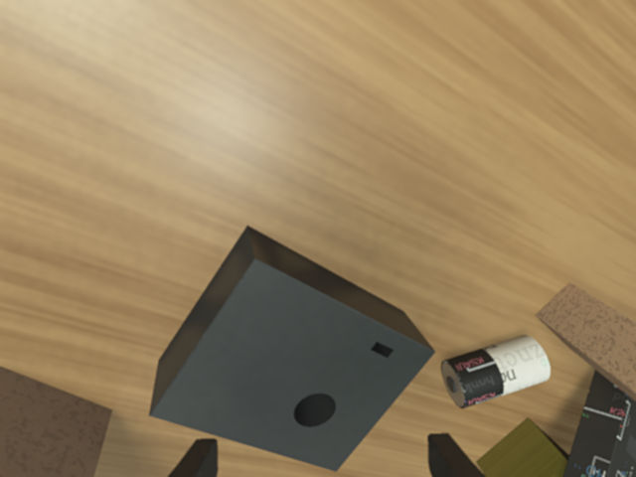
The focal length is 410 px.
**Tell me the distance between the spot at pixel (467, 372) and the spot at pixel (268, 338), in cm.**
11.6 centimeters

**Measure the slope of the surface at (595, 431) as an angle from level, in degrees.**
90°

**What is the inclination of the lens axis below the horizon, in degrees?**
63°

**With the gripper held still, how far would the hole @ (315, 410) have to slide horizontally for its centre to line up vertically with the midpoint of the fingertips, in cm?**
3.0 centimeters

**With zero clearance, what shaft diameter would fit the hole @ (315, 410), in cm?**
1.9 centimeters

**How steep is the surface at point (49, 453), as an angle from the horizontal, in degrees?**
90°

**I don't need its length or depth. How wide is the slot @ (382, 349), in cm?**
0.5 centimeters

